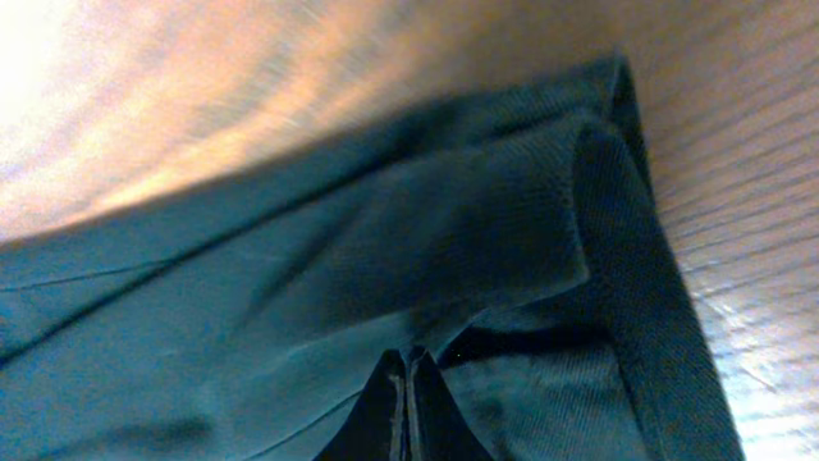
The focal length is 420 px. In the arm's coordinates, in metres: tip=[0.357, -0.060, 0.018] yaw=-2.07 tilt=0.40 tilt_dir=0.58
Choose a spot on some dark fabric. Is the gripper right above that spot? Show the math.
Dark fabric: pixel (453, 236)
Going straight down, the gripper lands at: (434, 336)
Offset right in the image ≈ 0.004 m
Offset up in the image ≈ 0.030 m
Image right, in the arm's axes = (cos(yaw), sin(yaw)) = (cos(-2.07), sin(-2.07)) = (-0.479, -0.878)
Image up, in the arm's axes = (-sin(yaw), cos(yaw)) = (0.878, -0.479)
Move = offset right × image right + offset up × image up = 0.004 × (-0.479, -0.878) + 0.030 × (0.878, -0.479) = (0.024, -0.018) m
Target = tip + move = (0.357, -0.060) + (0.024, -0.018) = (0.381, -0.078) m
Distance to move = √(0.024² + (-0.018)²) = 0.030 m
Lined up (within 0.02 m)? 0.030 ≥ 0.02, so no
